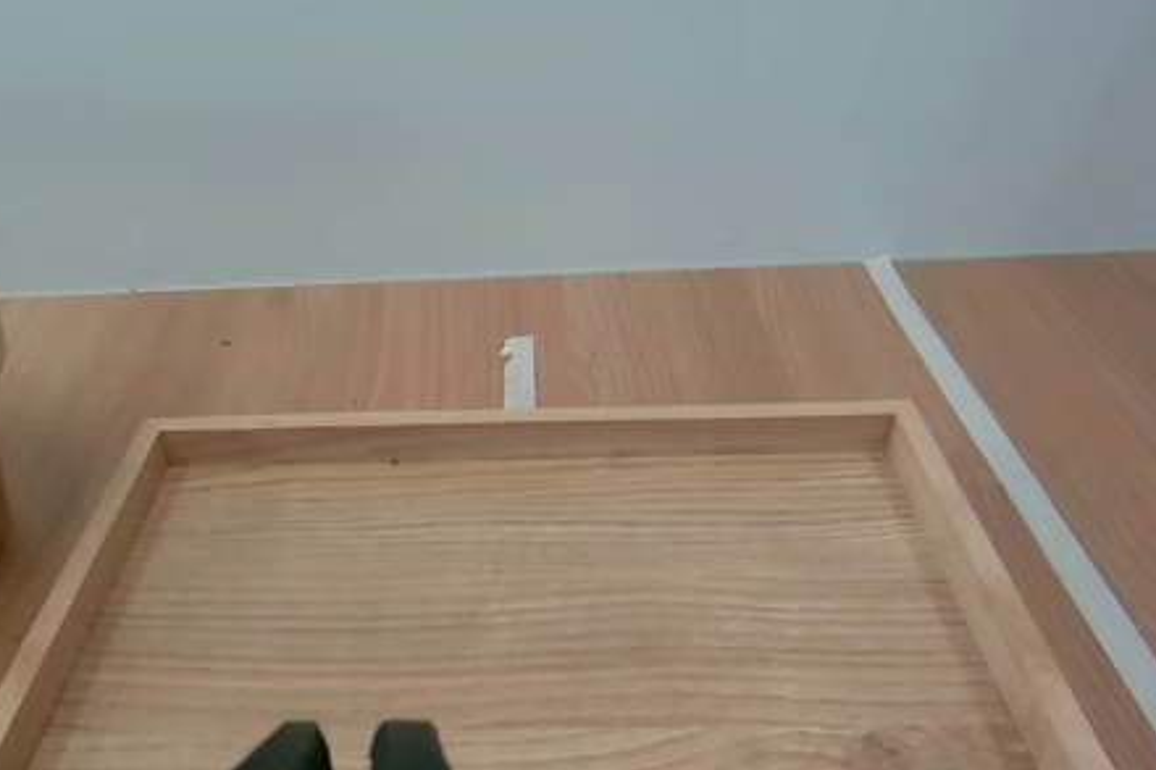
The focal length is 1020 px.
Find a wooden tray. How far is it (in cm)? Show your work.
Pixel: (705, 642)
Opposite edges: (31, 638), (1045, 644)
Span in the image = sqrt((1045 - 31)**2 + (644 - 638)**2) = 1014 px
True span ~ 25.8 cm
Depth = focal length * true span / span in the image = 1020 * 25.8 / 1014 = 26.0 cm
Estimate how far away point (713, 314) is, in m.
0.437
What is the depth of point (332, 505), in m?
0.334
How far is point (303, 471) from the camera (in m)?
0.349
